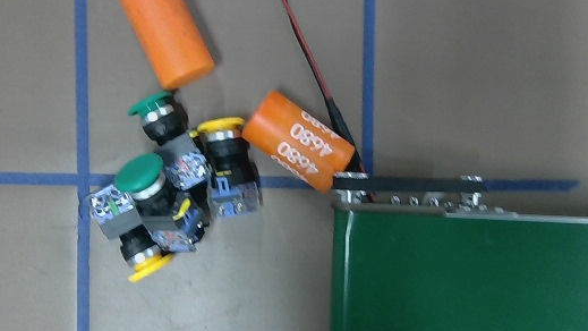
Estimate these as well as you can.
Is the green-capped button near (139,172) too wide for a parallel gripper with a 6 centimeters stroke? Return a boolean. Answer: false
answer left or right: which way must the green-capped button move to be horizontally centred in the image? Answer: right
